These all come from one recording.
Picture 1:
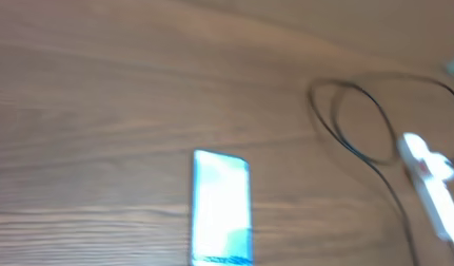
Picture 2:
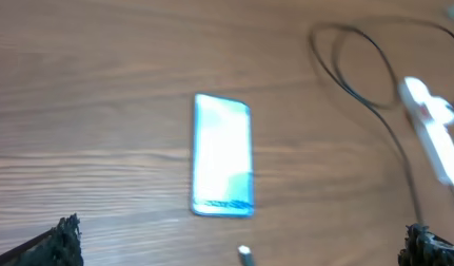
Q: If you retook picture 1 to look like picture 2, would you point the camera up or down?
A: down
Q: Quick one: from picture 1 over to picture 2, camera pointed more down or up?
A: down
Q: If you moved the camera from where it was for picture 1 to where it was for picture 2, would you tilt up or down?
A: down
